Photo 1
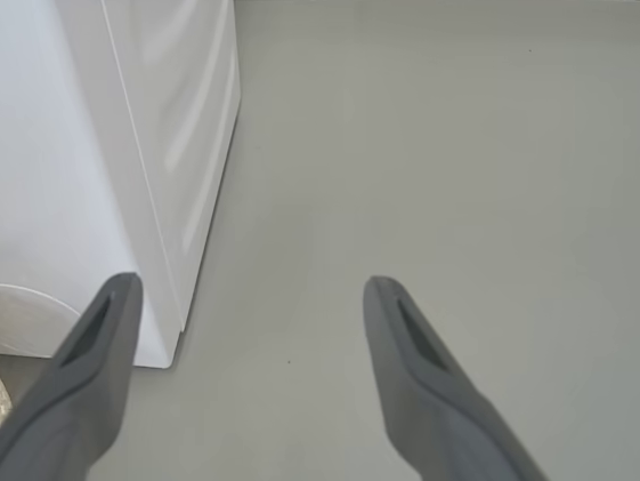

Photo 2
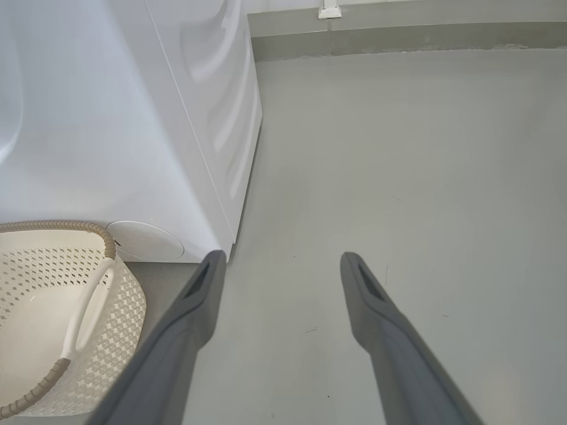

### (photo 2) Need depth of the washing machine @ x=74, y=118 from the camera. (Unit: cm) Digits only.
23.1

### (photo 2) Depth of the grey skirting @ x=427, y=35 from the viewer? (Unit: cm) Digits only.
73.7

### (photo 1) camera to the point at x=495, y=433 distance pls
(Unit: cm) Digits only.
7.5

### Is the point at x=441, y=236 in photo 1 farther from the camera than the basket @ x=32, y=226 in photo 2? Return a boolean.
true

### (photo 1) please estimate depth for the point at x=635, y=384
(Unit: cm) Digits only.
45.6

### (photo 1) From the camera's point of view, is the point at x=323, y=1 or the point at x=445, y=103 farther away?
point at x=323, y=1

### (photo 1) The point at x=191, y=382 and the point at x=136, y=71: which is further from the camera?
point at x=191, y=382

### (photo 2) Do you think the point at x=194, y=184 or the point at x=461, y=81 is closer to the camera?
point at x=194, y=184

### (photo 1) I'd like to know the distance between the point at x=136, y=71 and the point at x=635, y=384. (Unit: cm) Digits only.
42.1

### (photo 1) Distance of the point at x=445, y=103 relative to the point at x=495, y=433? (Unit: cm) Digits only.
65.3

